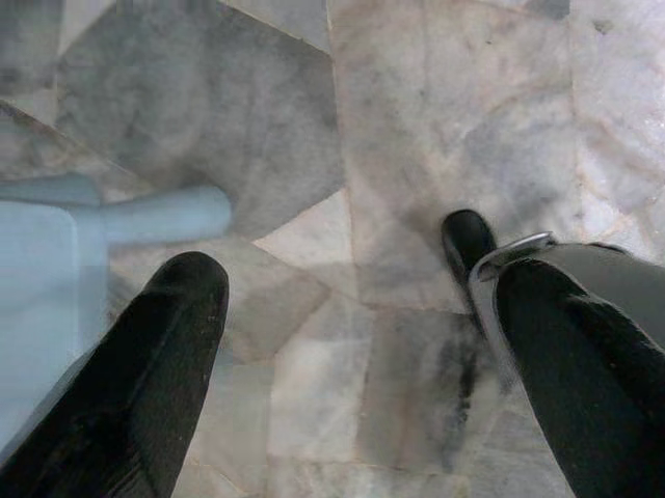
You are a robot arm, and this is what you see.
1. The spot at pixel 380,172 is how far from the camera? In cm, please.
62.2 cm
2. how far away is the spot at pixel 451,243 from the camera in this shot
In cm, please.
59.3 cm
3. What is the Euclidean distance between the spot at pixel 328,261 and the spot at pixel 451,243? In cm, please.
18.6 cm
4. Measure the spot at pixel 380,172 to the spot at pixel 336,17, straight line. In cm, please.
23.2 cm
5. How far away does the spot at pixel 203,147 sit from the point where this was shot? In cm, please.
68.1 cm
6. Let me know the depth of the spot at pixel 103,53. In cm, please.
70.5 cm
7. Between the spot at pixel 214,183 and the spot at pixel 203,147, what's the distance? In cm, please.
5.9 cm
